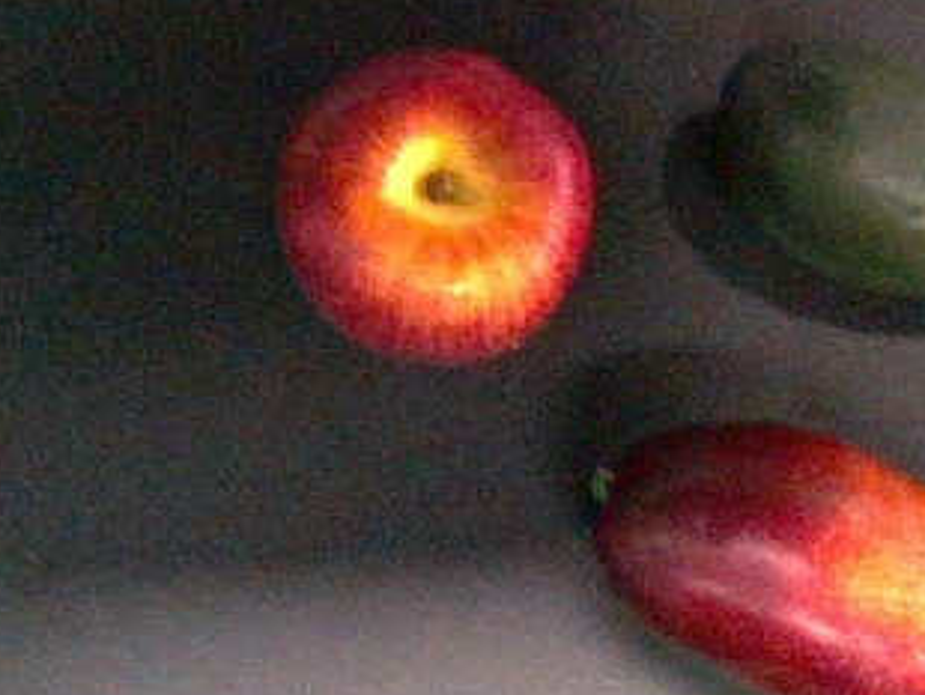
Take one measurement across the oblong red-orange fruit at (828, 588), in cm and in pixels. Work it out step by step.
True size: about 5.8 cm
Endpoints: (771, 692), (893, 470)
Size in the image = sqrt((893 - 771)^2 + (692 - 470)^2) = 253 px
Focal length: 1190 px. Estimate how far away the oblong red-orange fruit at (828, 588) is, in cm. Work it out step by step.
Depth = focal length * true size / size in the image = 1190 * 5.8 / 253 = 27.3 cm
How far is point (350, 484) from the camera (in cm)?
31.9
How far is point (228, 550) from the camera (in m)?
0.316
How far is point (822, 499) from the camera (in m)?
0.267
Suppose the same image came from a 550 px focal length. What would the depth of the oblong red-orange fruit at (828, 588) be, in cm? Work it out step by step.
Depth = focal length * true size / size in the image = 550 * 5.8 / 253 = 12.6 cm
